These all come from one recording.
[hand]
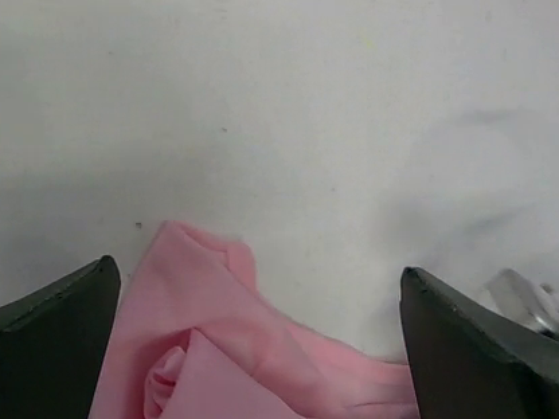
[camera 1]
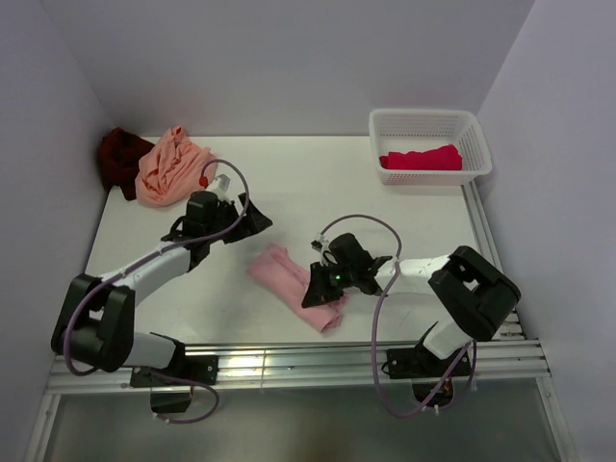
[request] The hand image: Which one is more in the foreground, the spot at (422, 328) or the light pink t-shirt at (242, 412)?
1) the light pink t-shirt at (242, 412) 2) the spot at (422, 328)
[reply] 2
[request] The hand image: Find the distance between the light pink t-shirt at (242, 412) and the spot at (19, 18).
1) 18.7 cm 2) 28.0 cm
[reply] 1
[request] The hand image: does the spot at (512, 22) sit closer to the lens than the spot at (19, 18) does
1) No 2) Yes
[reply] 1
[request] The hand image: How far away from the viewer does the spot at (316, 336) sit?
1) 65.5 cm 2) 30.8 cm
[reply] 2
